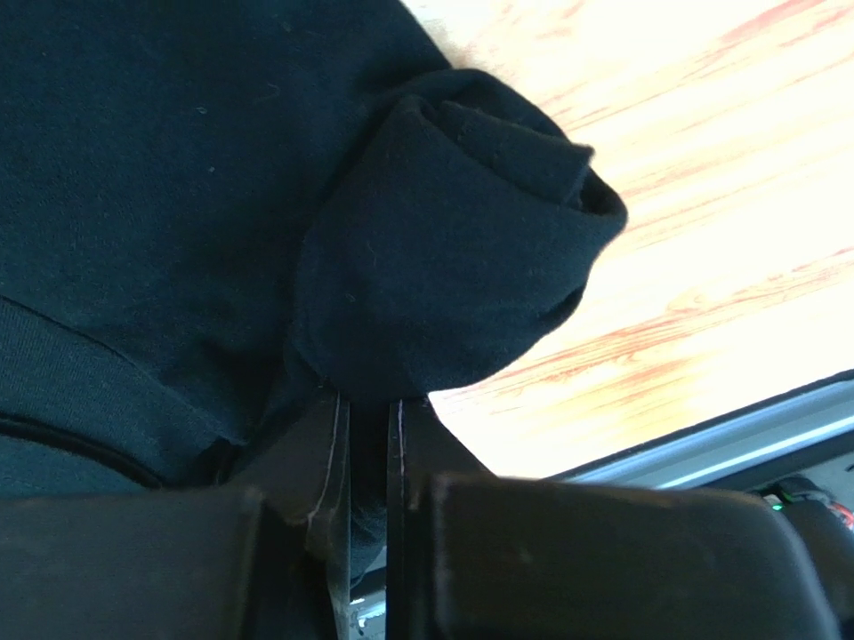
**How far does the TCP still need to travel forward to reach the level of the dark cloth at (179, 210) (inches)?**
0.8 inches.

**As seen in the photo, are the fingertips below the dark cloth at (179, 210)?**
Yes.

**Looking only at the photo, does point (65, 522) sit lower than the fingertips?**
Yes.

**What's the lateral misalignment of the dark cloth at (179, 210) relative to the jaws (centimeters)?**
4.2 centimeters to the left.

